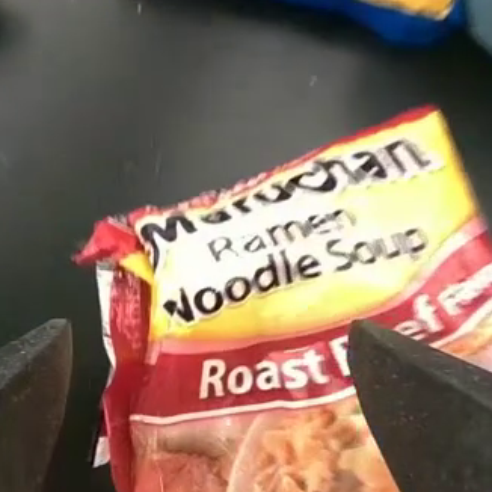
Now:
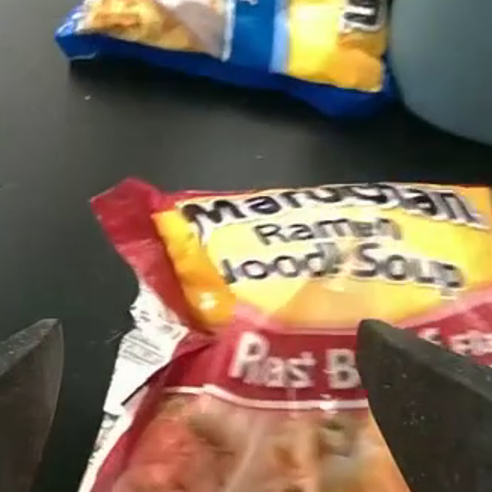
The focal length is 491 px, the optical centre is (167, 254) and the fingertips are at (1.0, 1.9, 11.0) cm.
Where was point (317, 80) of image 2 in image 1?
[381, 4]
